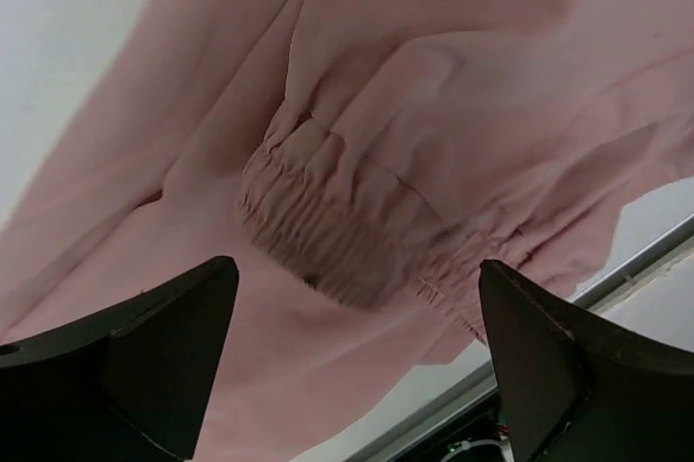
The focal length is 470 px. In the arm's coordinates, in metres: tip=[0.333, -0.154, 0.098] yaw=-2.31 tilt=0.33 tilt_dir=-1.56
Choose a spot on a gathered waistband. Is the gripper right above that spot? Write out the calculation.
Gathered waistband: at (324, 224)
Where the gripper would land: (338, 213)
Gap right in the image ≈ -0.005 m
Gap up in the image ≈ -0.005 m
Image right, in the arm's axes = (cos(yaw), sin(yaw)) = (cos(-2.31), sin(-2.31)) = (-0.674, -0.739)
Image up, in the arm's axes = (-sin(yaw), cos(yaw)) = (0.739, -0.674)
Move = gap right × image right + gap up × image up = -0.005 × (-0.674, -0.739) + (-0.005) × (0.739, -0.674) = (0.000, 0.007) m
Target = tip + move = (0.333, -0.154) + (0.000, 0.007) = (0.333, -0.147) m
Length of the move = √(0.000² + 0.007²) = 0.007 m
Lined up (within 0.02 m)? 0.007 < 0.02, so yes
